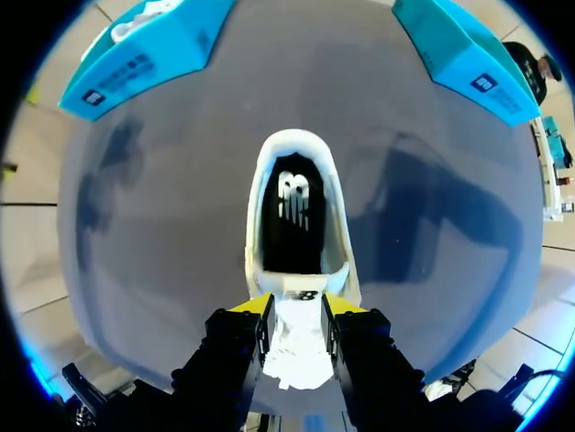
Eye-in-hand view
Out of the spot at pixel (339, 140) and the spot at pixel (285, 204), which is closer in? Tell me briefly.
The spot at pixel (285, 204), by the look of it.
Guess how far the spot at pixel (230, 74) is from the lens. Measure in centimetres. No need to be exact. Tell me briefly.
Roughly 23 cm from the viewpoint.
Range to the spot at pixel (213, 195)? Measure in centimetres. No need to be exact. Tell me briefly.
It's roughly 23 cm from the lens.
